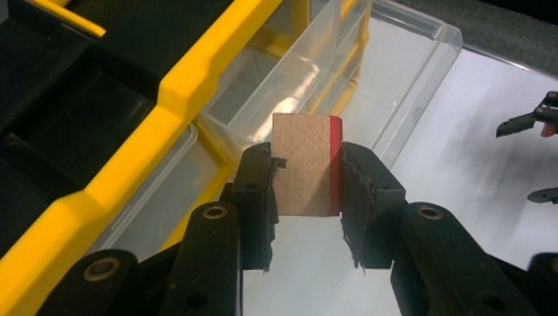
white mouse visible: no
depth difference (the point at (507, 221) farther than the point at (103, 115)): 24.3 cm
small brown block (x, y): (303, 163)
